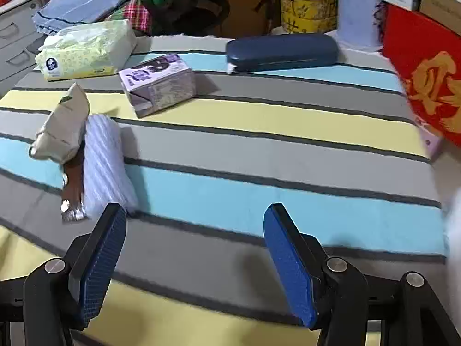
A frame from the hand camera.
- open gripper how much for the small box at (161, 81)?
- 0.07 metres
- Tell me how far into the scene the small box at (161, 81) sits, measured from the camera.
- 0.28 metres
